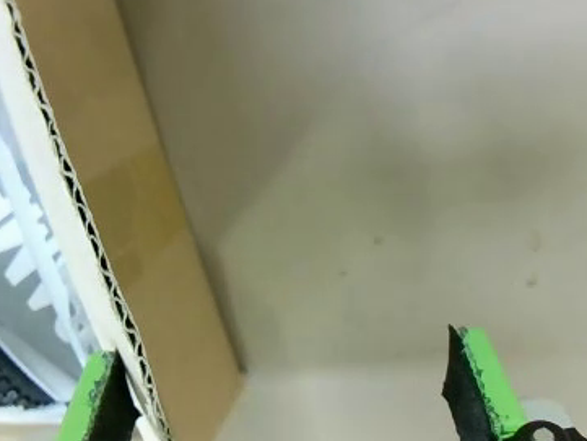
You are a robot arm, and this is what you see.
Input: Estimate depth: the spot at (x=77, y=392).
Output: 12.2 centimetres
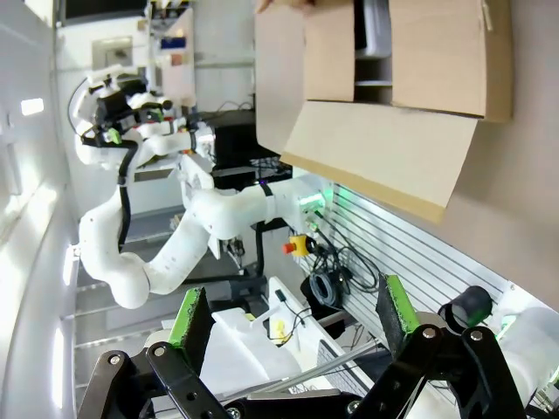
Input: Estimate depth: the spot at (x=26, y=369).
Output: 184.4 centimetres
